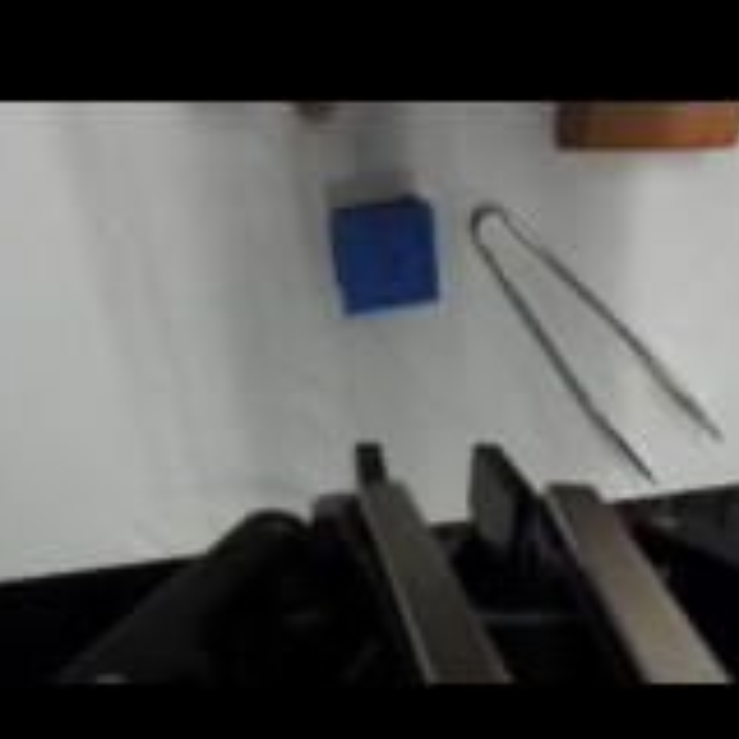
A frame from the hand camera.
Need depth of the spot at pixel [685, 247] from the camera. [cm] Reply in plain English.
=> 38.9 cm or so.
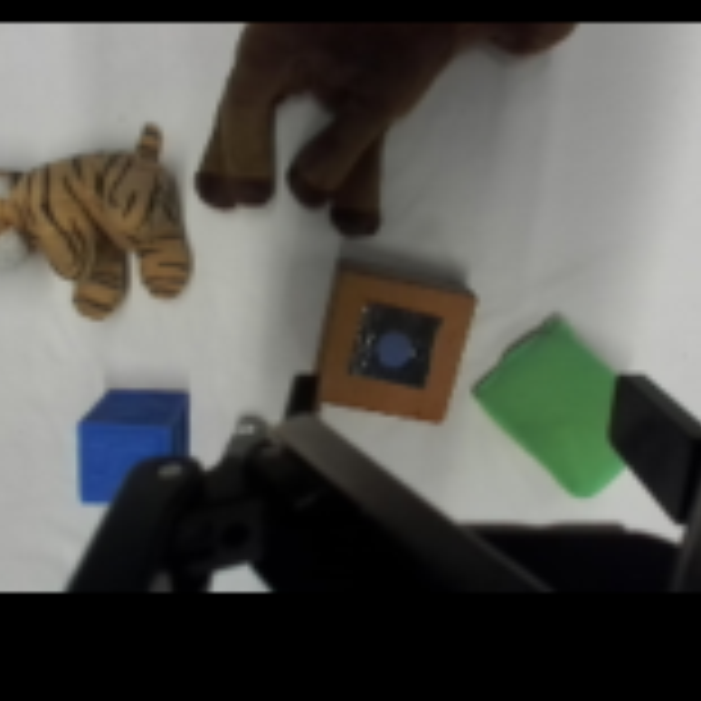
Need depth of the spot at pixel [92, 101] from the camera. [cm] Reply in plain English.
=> 33.0 cm or so.
